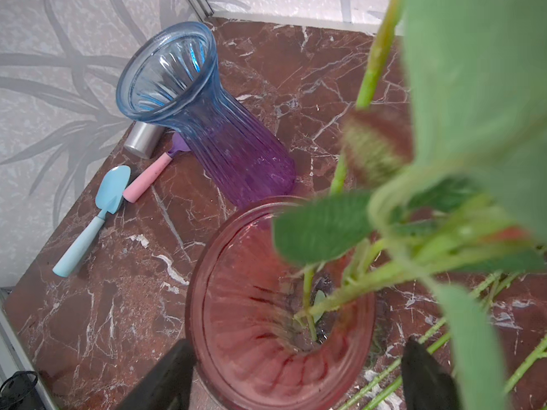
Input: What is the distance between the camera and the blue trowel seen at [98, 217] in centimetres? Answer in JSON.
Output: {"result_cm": 53.6}
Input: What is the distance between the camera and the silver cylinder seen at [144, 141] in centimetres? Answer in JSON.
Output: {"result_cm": 53.8}
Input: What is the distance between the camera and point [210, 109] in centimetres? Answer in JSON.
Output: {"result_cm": 25.5}
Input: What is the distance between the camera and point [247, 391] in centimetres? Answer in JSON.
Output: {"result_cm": 13.7}
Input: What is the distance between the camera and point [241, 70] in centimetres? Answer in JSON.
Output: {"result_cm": 55.2}
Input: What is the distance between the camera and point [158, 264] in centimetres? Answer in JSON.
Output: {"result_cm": 46.1}
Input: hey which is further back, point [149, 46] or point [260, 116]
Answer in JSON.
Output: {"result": "point [260, 116]"}
